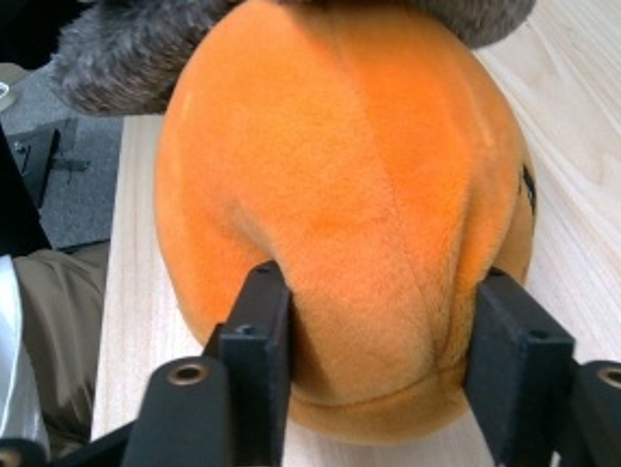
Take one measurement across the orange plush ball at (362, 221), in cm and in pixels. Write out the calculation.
Actual span ≈ 8.5 cm
Edges: (157, 221), (530, 221)
Apparent span = 530 − 157 = 373 px
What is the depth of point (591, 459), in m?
0.063
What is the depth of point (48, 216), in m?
1.170
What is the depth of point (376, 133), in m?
0.084
